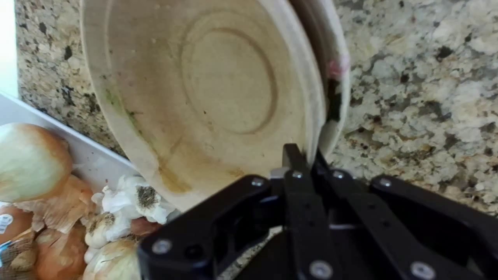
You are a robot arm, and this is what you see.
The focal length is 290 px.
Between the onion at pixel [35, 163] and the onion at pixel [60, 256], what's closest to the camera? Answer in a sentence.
Comparing how far the onion at pixel [35, 163] and the onion at pixel [60, 256] are from the camera, the nearer is the onion at pixel [35, 163].

